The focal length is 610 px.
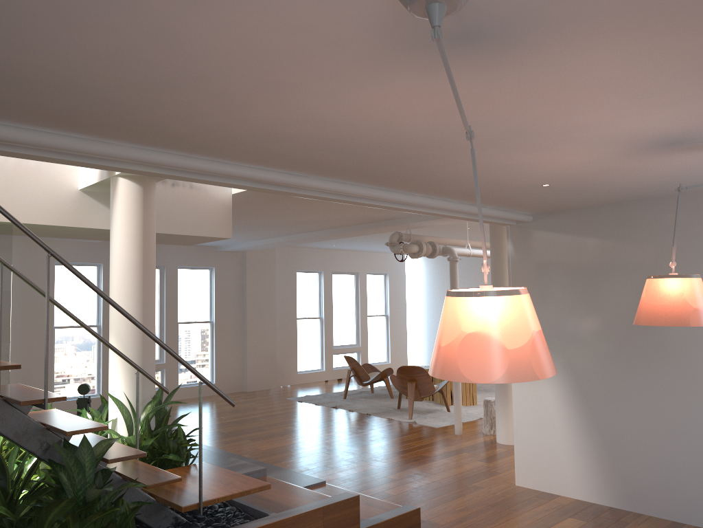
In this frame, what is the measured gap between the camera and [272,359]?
11.9 metres

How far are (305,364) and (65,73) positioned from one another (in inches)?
437

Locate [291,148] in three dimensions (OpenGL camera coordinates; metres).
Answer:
(-0.29, 0.55, -2.94)

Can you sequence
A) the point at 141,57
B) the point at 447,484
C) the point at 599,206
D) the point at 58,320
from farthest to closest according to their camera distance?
1. the point at 58,320
2. the point at 447,484
3. the point at 599,206
4. the point at 141,57

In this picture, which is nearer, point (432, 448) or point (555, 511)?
point (555, 511)

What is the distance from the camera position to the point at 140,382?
4.42 metres

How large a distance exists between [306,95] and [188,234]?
12.3 ft

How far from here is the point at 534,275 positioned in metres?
5.24

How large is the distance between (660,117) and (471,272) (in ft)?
38.2

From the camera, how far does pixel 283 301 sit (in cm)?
1231

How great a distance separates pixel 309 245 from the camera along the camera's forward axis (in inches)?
483

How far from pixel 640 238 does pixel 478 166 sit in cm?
196

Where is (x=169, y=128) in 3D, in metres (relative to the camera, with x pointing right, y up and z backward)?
(-0.77, 0.57, -2.58)

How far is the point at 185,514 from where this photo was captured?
364cm

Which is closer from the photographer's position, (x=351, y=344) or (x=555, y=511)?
(x=555, y=511)

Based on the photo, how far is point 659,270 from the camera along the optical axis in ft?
14.8

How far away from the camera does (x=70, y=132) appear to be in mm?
2600

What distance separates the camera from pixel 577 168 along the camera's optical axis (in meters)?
3.48

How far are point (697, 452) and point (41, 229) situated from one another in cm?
535

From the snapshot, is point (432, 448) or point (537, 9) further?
point (432, 448)

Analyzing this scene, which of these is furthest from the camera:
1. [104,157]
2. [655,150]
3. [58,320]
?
[58,320]

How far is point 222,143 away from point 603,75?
5.37 feet

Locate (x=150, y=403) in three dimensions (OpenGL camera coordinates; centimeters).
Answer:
(-145, -100, -437)
